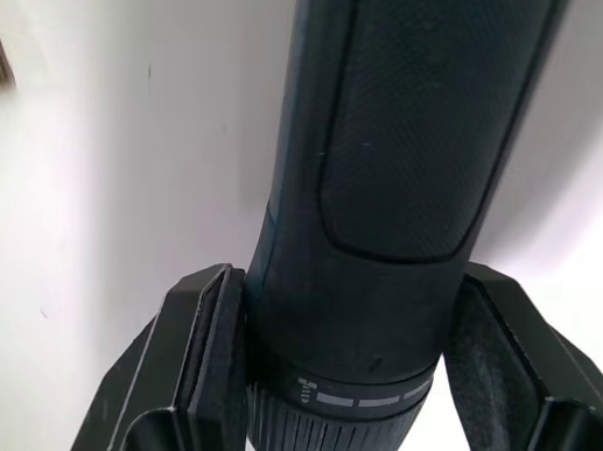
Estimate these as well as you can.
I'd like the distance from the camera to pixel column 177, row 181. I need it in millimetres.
114
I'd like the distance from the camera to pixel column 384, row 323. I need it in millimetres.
72
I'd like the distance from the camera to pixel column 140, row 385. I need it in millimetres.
60
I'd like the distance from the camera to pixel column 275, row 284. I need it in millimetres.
76
